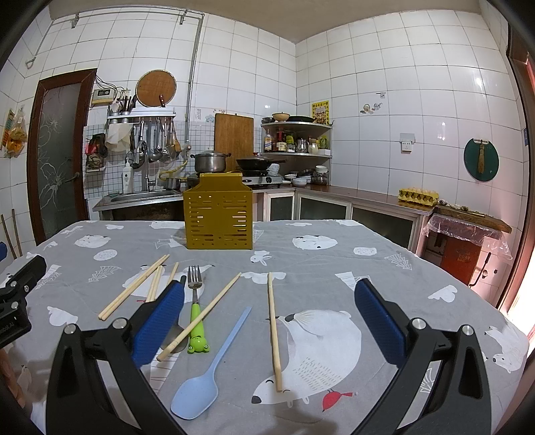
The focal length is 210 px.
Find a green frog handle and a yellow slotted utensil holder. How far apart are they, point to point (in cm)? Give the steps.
Green frog handle: pixel (195, 311), depth: about 22.7 cm
Yellow slotted utensil holder: pixel (218, 217), depth: about 43.1 cm
Gap across the image: about 12.0 cm
Depth gap = 43.1 - 22.7 = 20.4 cm
Distance = sqrt(gap across the image^2 + depth gap^2) = sqrt(12.0^2 + 20.4^2) = 23.7 cm
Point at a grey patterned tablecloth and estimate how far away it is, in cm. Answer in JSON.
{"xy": [334, 267], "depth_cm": 36.7}
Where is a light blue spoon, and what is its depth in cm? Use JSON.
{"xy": [207, 374], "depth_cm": 14.6}
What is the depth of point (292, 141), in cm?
206.0
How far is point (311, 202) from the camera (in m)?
1.634
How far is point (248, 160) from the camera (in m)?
1.628
